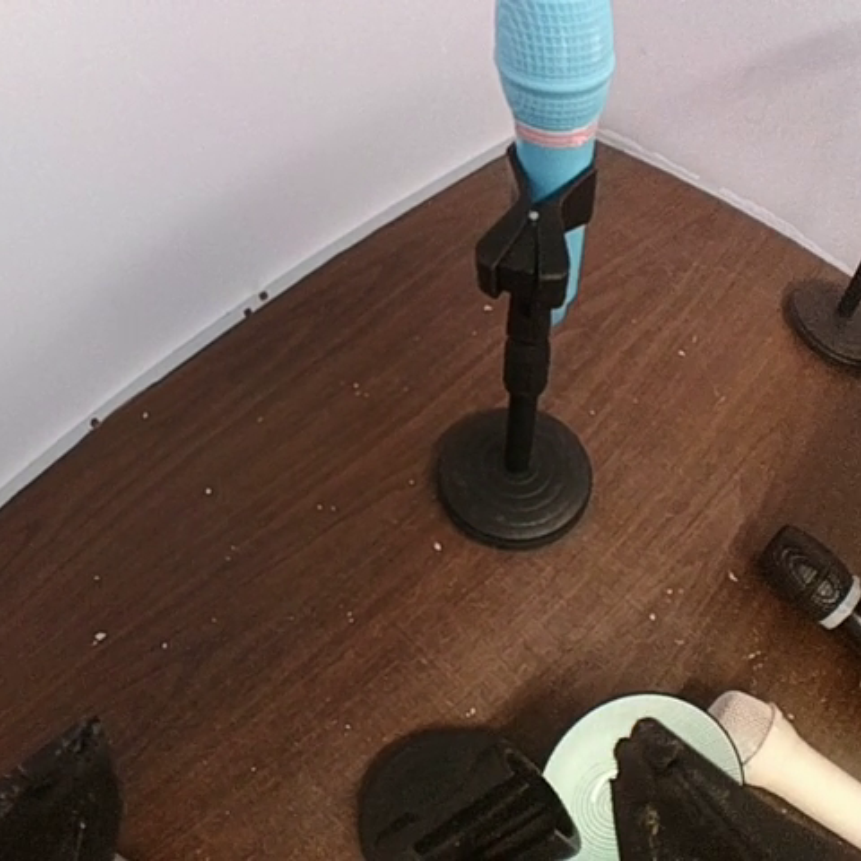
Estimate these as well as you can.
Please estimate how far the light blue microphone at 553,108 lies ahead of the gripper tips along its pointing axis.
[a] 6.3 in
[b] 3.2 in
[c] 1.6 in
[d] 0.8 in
[a]
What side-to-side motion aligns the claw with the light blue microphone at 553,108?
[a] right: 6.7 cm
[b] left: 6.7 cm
[a]
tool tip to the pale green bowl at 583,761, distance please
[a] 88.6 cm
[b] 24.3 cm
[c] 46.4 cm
[b]
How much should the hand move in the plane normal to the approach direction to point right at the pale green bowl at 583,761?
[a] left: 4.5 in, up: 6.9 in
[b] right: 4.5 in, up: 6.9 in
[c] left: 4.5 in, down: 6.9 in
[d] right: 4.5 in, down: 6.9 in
[d]
